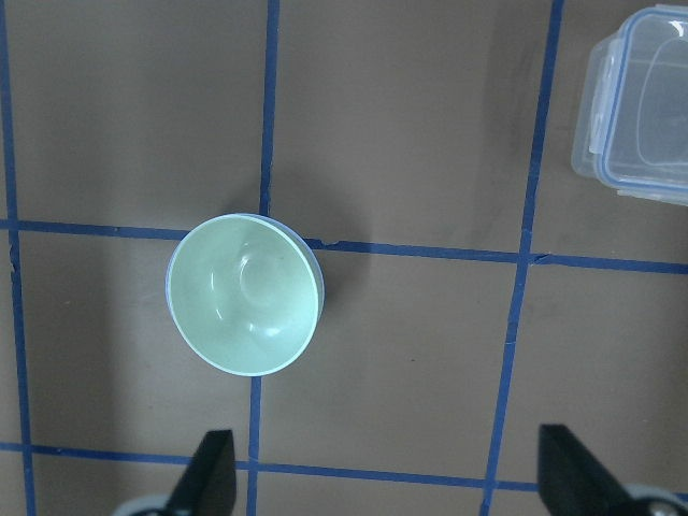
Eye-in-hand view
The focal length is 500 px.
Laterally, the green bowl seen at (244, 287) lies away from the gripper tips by 4.3 inches left.
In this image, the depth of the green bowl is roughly 18.7 inches.
